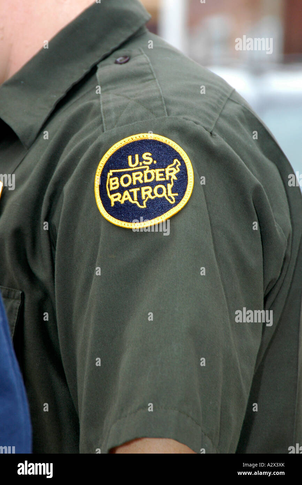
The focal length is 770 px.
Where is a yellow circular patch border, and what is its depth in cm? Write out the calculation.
Location: (163, 215)
Opposite edges: (98, 208), (186, 155)
Apparent size = sqrt((186 - 98)^2 + (208 - 155)^2) = 103 px
Physical size: about 9.2 cm
Distance = focal length * physical size / apparent size = 770 * 9.2 / 103 = 68.8 cm
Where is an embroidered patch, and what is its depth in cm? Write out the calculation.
Location: (143, 180)
Opposite edges: (98, 207), (186, 155)
Apparent size = sqrt((186 - 98)^2 + (207 - 155)^2) = 102 px
Physical size: about 9.1 cm
Distance = focal length * physical size / apparent size = 770 * 9.1 / 102 = 68.7 cm
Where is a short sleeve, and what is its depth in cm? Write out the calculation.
Location: (167, 296)
Opposite edges: (141, 437), (197, 124)
Apparent size = sqrt((197 - 141)^2 + (437 - 124)^2) = 318 px
Physical size: about 27.8 cm
Distance = focal length * physical size / apparent size = 770 * 27.8 / 318 = 67.3 cm
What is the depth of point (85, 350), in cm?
69.0
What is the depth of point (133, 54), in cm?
81.7
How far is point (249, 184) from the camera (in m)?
0.714
